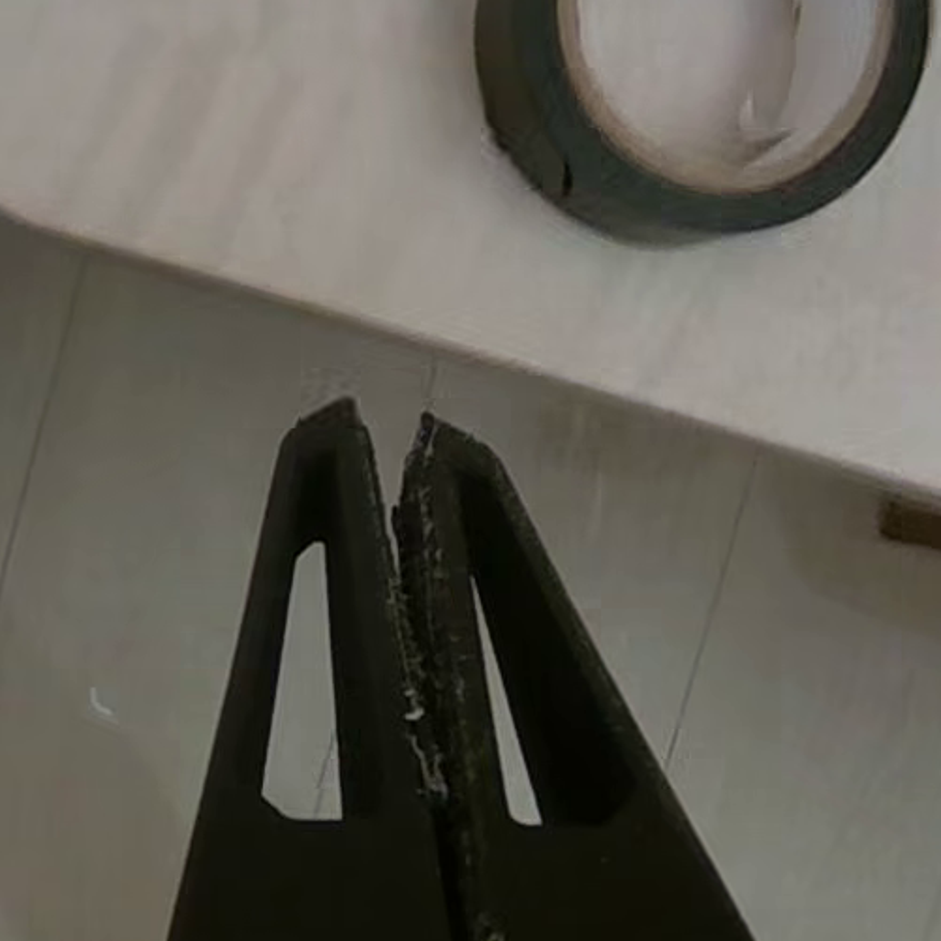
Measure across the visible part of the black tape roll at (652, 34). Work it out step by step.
Physical size ≈ 5.8 cm
Opposite edges: (476, 34), (928, 34)
Size in the image = 928 - 476 = 452 px
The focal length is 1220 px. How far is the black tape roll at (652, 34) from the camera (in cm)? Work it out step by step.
Depth = focal length × physical size / size in the image = 1220 × 5.8 / 452 = 15.7 cm
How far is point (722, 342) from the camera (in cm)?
17.7
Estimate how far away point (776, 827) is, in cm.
75.8
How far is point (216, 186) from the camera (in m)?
0.166
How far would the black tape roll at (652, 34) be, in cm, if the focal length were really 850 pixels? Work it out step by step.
Depth = focal length × physical size / size in the image = 850 × 5.8 / 452 = 10.9 cm
